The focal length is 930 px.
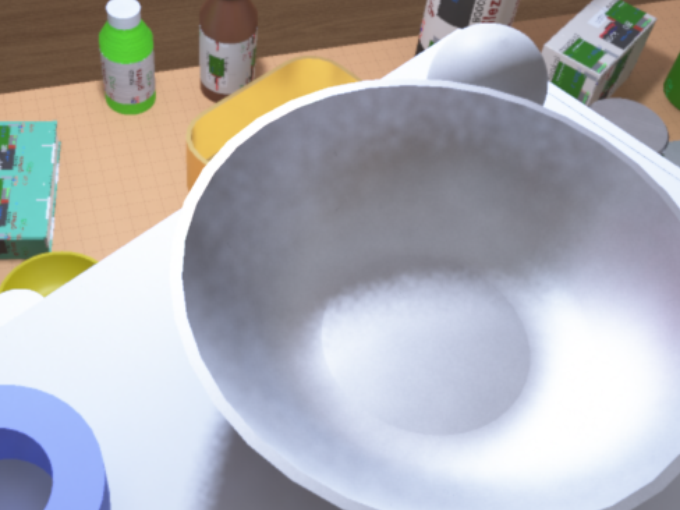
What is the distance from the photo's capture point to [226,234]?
27.6 cm

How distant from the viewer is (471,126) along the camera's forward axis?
0.309 m

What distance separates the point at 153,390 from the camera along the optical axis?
0.271m

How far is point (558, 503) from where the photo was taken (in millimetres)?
237

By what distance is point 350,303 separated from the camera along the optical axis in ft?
0.961

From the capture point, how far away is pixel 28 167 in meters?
0.819

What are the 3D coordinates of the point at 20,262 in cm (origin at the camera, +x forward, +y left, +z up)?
(79.2, 27.6, -0.7)

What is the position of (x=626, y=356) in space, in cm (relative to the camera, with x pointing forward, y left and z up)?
(27.8, -8.4, -3.0)

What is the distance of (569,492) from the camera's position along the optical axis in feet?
0.795

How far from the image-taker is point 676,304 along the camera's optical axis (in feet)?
0.901

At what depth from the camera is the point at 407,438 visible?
10.50 inches

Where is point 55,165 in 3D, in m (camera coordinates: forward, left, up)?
(0.851, 0.264, 0.083)
